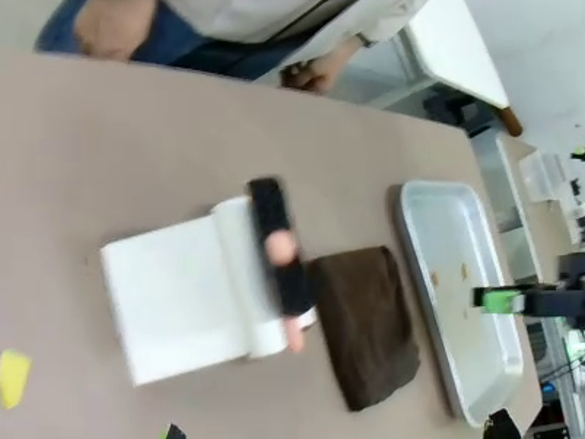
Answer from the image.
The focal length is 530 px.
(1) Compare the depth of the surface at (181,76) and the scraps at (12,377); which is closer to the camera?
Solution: The scraps at (12,377).
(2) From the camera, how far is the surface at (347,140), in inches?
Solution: 26.9 inches.
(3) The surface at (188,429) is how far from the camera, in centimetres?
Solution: 37.4 centimetres.
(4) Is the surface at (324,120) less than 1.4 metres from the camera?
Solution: Yes.
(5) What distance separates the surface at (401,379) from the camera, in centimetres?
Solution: 59.0 centimetres.
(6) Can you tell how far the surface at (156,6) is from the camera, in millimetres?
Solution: 581 millimetres.
